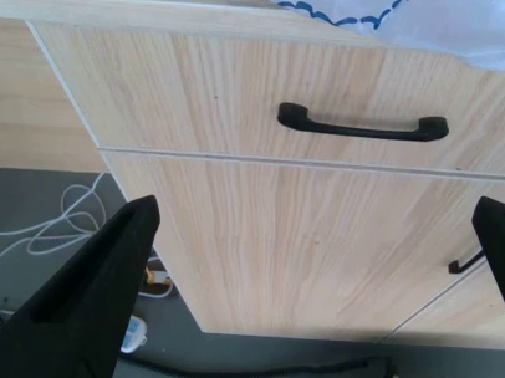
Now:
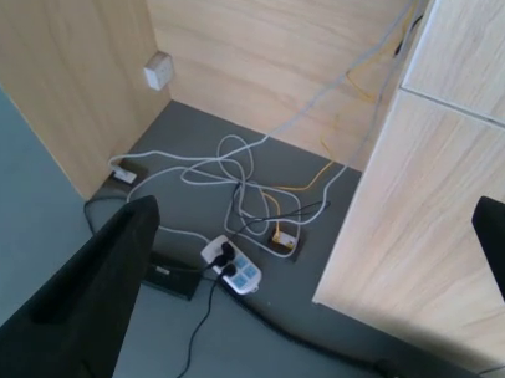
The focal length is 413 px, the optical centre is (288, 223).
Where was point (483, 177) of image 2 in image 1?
[244, 202]
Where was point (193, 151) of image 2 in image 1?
[33, 216]
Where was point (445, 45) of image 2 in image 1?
[101, 101]
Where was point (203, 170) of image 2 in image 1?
[50, 235]
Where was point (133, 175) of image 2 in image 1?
out of view
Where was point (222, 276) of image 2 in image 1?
hidden
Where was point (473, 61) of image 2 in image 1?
[140, 109]
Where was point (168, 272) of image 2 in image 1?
hidden
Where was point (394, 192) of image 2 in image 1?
[182, 234]
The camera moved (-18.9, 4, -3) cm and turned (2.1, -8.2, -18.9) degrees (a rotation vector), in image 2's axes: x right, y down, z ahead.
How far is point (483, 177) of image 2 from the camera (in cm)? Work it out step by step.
Match in image 1: (244, 202)
Lens distortion: small
Without the rotation = (244, 202) rotated by (-2.1, 8.2, 18.9) degrees = (309, 214)
Shift in x = 309 - 483 = -174 px
Pixels from centre = 309 - 288 = 21 px
Depth = (focal length * move right - pixels from centre * move ahead) / shift = (413 * (-18.9) - 21 * (-3)) / (-174) = (-7805.7 - (-63)) / (-174) = -7742.7 / (-174) = 44.5 cm
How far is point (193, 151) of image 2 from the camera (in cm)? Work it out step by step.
Match in image 1: (33, 216)
Lens distortion: small
Without the rotation = (33, 216) rotated by (-2.1, 8.2, 18.9) degrees = (120, 164)
Shift in x = 120 - 193 = -73 px
Pixels from centre = 120 - 288 = -168 px
Depth = (focal length * move right - pixels from centre * move ahead) / shift = (413 * (-18.9) - (-168) * (-3)) / (-73) = (-7805.7 - 504) / (-73) = -8309.7 / (-73) = 113.8 cm
